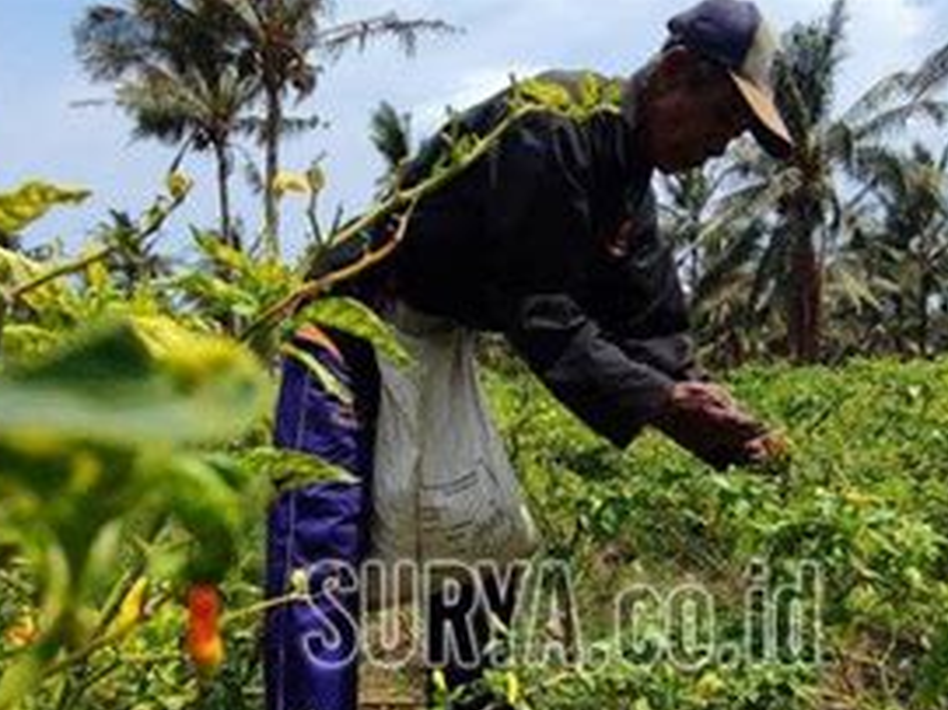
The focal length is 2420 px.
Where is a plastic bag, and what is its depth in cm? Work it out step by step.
Pixel: (442, 463)
Opposite edges: (421, 313), (453, 571)
Size in the image = sqrt((453 - 421)**2 + (571 - 313)**2) = 260 px
Actual size ~ 46.8 cm
Distance from the camera = focal length * actual size / size in the image = 2420 * 46.8 / 260 = 435.6 cm
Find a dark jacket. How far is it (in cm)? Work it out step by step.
Pixel: (554, 260)
Opposite edges: (449, 124), (662, 403)
Size in the image = sqrt((662 - 449)**2 + (403 - 124)**2) = 351 px
Actual size ~ 61.8 cm
Distance from the camera = focal length * actual size / size in the image = 2420 * 61.8 / 351 = 426.1 cm
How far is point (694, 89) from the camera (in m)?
4.248
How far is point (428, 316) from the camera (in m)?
4.324
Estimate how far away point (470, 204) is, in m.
4.179
